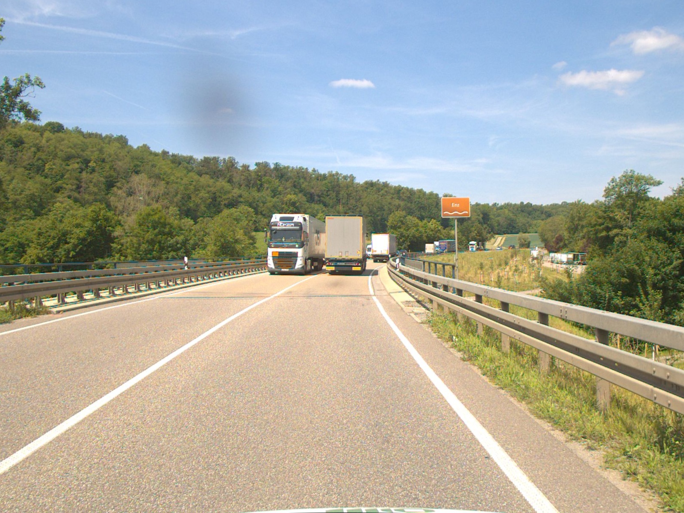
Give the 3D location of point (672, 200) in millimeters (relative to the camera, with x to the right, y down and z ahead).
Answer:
(23689, -3822, 49457)

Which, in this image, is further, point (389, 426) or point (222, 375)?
point (222, 375)

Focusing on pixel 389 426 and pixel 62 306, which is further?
pixel 62 306

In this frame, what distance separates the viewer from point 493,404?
717 centimetres

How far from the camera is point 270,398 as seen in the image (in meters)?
7.28

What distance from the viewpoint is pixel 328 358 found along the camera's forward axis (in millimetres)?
10071

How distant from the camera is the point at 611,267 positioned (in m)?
49.1

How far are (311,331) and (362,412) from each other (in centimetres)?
648

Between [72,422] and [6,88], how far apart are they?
32.6 metres

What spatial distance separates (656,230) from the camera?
49.3 m

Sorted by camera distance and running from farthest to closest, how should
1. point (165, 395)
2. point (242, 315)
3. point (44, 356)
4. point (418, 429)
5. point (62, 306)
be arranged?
point (62, 306)
point (242, 315)
point (44, 356)
point (165, 395)
point (418, 429)

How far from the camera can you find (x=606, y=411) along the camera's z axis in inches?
261

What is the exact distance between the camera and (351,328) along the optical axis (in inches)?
551

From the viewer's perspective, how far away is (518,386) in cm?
782

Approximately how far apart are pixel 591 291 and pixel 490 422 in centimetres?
4493

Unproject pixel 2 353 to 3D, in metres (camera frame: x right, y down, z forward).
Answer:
(-5.06, 1.37, 10.30)

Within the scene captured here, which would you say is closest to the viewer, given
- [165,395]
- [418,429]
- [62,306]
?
[418,429]

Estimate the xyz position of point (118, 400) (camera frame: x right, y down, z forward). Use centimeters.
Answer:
(-229, 140, 707)

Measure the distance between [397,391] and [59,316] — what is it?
35.3ft

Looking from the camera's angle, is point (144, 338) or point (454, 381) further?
point (144, 338)

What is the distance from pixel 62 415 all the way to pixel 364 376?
357 centimetres

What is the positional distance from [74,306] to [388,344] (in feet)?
32.3

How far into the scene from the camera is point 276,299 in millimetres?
22704
